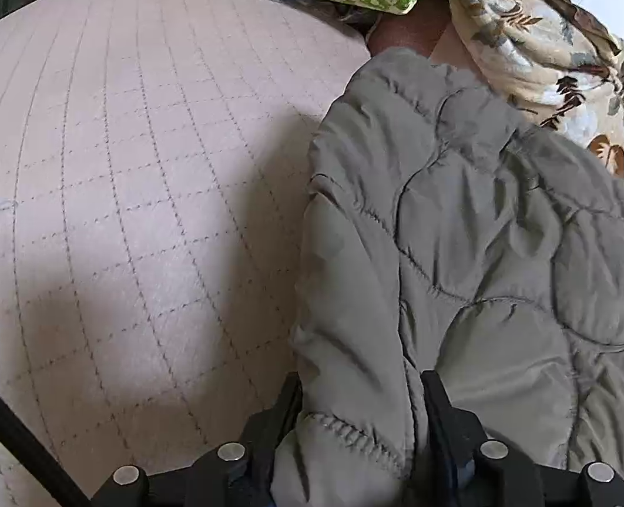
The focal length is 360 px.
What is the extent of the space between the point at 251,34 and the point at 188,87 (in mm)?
171

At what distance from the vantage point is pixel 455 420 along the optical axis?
7.8 cm

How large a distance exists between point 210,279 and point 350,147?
3.83 inches

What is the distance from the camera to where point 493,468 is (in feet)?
0.190

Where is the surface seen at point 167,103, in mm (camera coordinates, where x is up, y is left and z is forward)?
(123, 121, 262)

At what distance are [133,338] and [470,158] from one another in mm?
209

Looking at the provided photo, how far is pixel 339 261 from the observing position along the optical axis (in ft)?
0.356

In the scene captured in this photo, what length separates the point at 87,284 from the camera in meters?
0.156

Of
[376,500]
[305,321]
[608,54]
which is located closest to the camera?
[376,500]

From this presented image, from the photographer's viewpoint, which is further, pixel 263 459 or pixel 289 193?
pixel 289 193

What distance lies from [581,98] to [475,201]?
508mm

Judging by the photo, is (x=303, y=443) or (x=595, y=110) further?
(x=595, y=110)

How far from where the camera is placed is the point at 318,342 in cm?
9.8

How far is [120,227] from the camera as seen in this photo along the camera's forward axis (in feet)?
0.598

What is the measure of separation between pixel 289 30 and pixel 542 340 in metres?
0.476

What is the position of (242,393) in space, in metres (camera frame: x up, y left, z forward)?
(-0.064, 0.033, 0.157)

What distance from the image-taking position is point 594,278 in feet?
0.532

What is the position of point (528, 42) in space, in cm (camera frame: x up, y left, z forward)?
(34.5, -31.9, 42.1)

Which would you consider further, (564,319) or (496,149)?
(496,149)

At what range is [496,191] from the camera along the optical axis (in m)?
0.197

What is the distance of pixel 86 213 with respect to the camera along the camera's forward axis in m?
0.179

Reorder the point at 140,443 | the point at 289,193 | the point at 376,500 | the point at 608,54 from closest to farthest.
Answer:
1. the point at 376,500
2. the point at 140,443
3. the point at 289,193
4. the point at 608,54

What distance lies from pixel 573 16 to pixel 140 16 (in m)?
0.730
